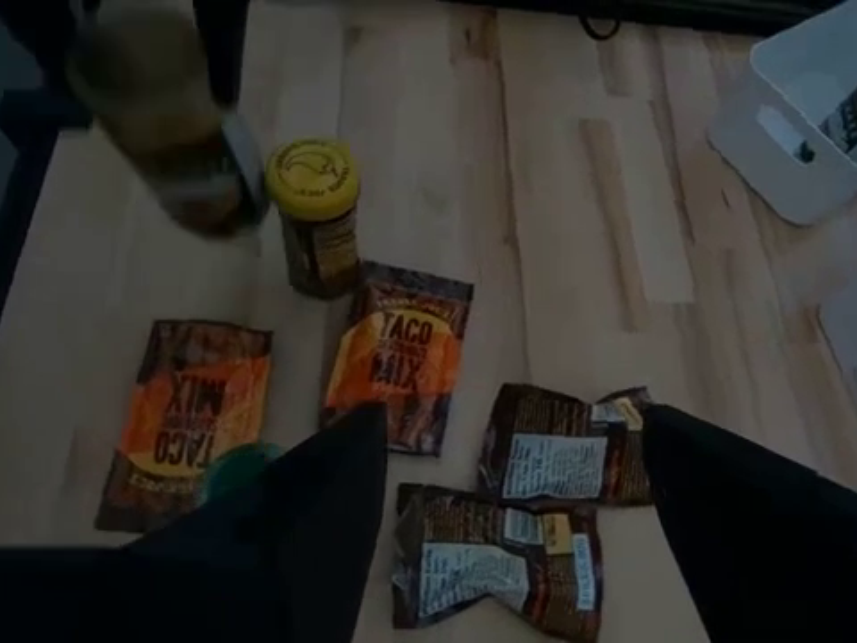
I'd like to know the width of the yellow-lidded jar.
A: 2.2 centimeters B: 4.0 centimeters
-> B: 4.0 centimeters
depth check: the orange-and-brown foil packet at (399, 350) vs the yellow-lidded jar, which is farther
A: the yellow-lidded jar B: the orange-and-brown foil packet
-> B: the orange-and-brown foil packet
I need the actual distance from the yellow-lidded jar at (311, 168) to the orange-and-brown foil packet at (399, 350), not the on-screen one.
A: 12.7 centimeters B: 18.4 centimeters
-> A: 12.7 centimeters
